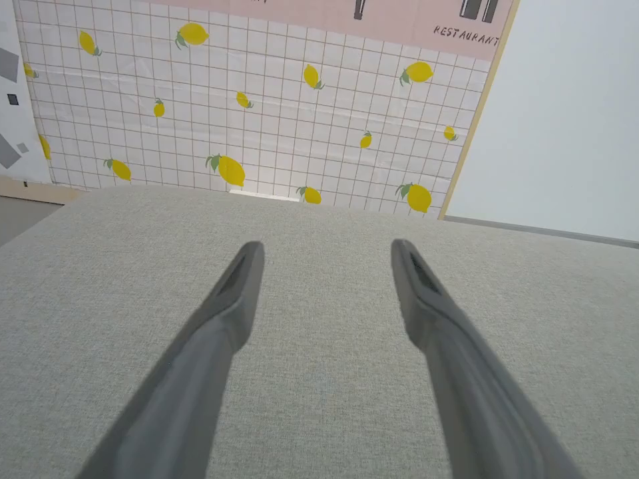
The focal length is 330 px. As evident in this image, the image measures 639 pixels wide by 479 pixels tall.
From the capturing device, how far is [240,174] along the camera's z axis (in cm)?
101.3

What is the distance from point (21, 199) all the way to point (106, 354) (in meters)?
1.214

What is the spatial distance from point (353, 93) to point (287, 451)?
2.882 feet

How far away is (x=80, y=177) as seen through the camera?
1.020 metres

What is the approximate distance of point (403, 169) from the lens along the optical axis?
0.999m

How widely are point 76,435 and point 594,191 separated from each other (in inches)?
63.28

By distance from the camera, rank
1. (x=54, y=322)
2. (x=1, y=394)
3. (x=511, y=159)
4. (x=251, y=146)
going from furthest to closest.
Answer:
1. (x=511, y=159)
2. (x=251, y=146)
3. (x=54, y=322)
4. (x=1, y=394)

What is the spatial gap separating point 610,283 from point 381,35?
740mm

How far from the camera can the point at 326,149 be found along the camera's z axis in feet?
3.178

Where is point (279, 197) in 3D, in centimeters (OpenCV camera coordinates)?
(-12.8, -13.6, 104.1)

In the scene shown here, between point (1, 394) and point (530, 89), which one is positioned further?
point (530, 89)

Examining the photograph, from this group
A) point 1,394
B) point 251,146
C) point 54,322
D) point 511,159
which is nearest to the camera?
point 1,394

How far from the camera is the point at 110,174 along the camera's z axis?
1.012 meters

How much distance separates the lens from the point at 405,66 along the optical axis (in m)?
0.856

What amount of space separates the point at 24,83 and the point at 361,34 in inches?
37.30

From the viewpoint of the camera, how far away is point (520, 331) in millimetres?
313

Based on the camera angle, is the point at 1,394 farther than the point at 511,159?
No

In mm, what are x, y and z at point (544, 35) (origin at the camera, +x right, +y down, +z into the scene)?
(688, -625, 962)

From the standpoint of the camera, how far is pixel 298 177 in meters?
1.016

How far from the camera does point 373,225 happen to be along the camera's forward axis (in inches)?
18.47

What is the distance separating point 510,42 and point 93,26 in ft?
3.888

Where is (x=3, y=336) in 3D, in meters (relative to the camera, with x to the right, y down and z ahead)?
(-0.240, 0.075, 0.236)

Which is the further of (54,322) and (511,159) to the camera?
(511,159)
